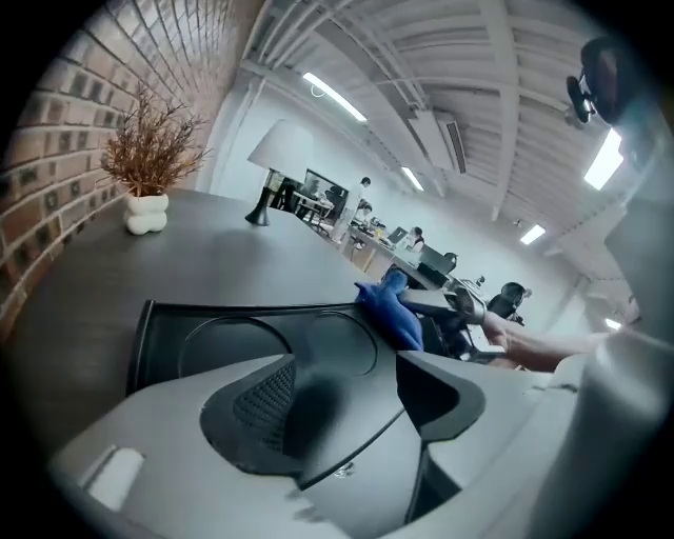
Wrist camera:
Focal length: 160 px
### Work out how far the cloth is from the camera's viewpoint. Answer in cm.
The depth is 21.1cm.

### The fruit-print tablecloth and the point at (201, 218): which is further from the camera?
I can't answer that: there isn't a fruit-print tablecloth in the photo.

